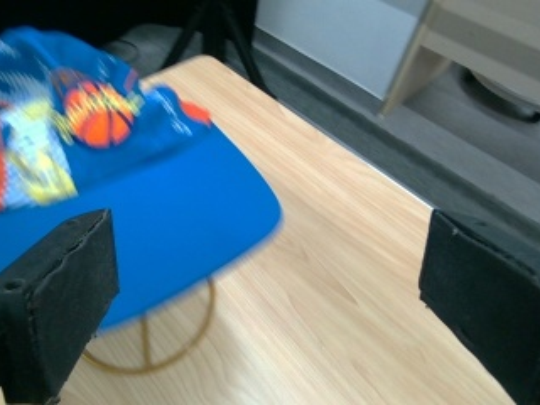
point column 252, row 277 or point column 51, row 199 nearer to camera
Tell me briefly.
Point column 51, row 199, by the look of it.
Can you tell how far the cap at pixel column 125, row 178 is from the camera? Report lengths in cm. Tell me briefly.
Approximately 18.5 cm.
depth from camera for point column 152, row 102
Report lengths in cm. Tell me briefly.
19.2 cm, roughly.
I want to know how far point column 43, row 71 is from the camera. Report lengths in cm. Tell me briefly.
The camera is 19.1 cm from point column 43, row 71.
